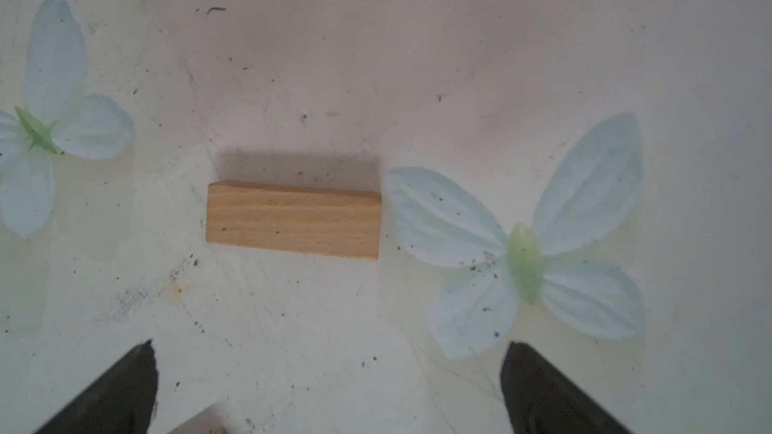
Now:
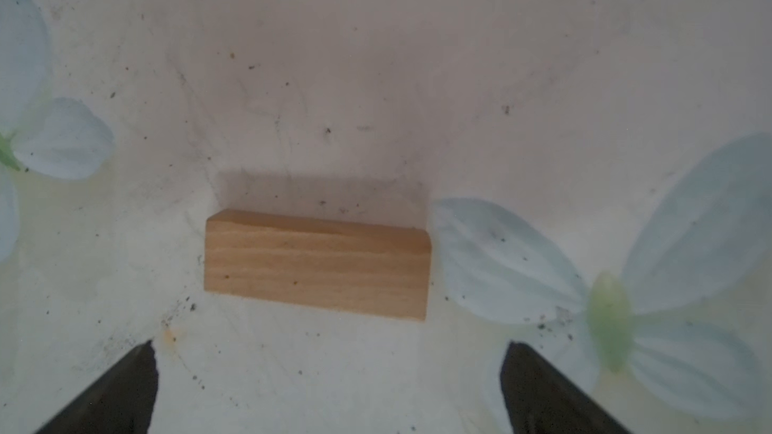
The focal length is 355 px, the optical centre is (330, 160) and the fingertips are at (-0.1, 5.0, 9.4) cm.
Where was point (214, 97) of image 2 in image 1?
[216, 91]
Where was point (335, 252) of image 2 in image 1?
[308, 207]
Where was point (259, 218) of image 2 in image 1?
[250, 184]
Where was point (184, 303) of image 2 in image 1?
[189, 259]
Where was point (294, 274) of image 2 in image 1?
[277, 225]
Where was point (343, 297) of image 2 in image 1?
[314, 242]
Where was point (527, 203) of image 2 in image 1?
[457, 169]
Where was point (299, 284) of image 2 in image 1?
[280, 233]
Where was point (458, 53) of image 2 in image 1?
[402, 55]
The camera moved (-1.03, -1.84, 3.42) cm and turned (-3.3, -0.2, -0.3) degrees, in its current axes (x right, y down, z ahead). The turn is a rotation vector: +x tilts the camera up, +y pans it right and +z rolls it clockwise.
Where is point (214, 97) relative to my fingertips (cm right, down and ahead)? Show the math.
In image 1: (216, 91)
Lens distortion: small
With the camera's turn undone = (216, 91) rotated by (3.3, 0.2, 0.3) degrees = (216, 69)
Disparity in y = 69 - 97 = -28 px
Pixels from centre = 69 - 160 = -91 px
Depth = (focal length * move down - pixels from centre * move ahead) / disparity = (355 * (-1.84) - (-91) * 3.42) / (-28) = (-653.2 - (-311.22)) / (-28) = -341.98 / (-28) = 12.2 cm
Right of the camera: about -4.0 cm
Down from the camera: about -2.0 cm
Offset = (right, down, depth) - fingertips = (-4.0, -2.0, 12.2) - (-0.1, 5.0, 9.4) = (-3.9, -7.0, 2.8) cm
Between the fingers? no
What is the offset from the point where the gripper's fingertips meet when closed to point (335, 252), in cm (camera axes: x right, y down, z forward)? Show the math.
In image 1: (308, 207)
Lens distortion: small
With the camera's turn undone = (308, 207) rotated by (3.3, 0.2, 0.3) degrees = (309, 186)
Disparity in y = 186 - 252 = -66 px
Pixels from centre = 186 - 160 = 26 px
Depth = (focal length * move down - pixels from centre * move ahead) / disparity = (355 * (-1.84) - 26 * 3.42) / (-66) = (-653.2 - 88.92) / (-66) = -742.12 / (-66) = 11.2 cm
Right of the camera: about 0.2 cm
Down from the camera: about 2.7 cm
Offset = (right, down, depth) - fingertips = (0.2, 2.7, 11.2) - (-0.1, 5.0, 9.4) = (0.3, -2.3, 1.8) cm
Between the fingers? no
